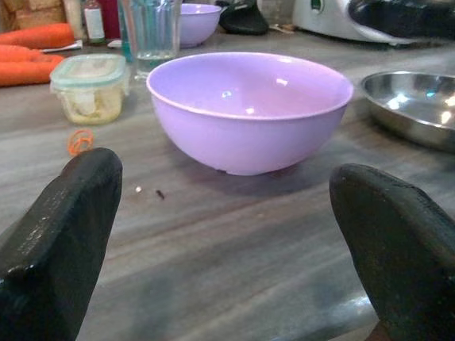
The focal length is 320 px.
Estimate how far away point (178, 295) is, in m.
0.14
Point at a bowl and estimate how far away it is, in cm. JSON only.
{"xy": [247, 128], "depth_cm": 17.2}
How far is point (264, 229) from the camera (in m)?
0.18
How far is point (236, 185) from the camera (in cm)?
21.2
